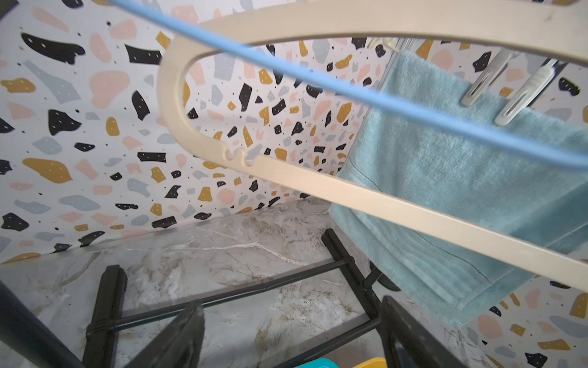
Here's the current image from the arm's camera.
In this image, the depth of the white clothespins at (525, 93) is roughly 22cm.
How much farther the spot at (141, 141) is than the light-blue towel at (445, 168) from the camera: 13cm.
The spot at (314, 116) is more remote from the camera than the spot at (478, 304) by 34cm.
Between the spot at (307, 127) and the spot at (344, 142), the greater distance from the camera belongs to the spot at (344, 142).
